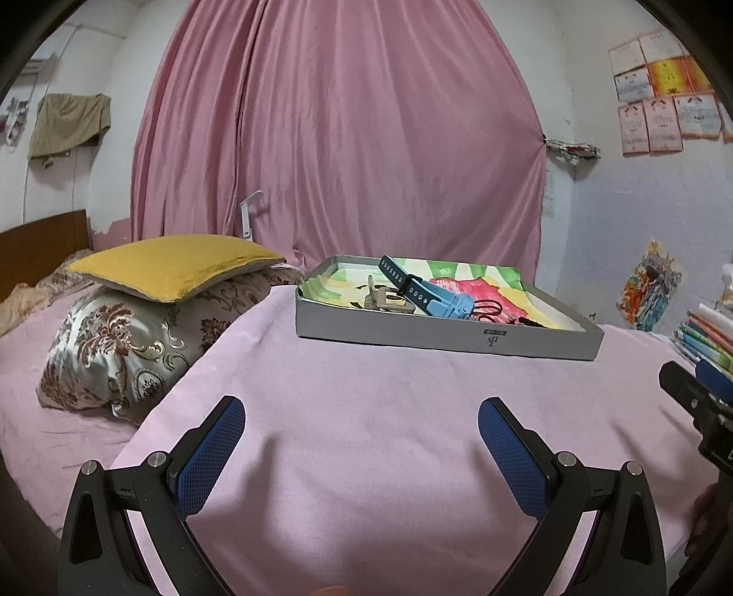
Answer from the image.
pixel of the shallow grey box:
(449, 337)
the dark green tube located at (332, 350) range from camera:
no dark green tube visible
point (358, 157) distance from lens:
47 inches
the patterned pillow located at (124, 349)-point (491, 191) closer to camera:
the patterned pillow located at (124, 349)
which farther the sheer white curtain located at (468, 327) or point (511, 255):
no sheer white curtain visible
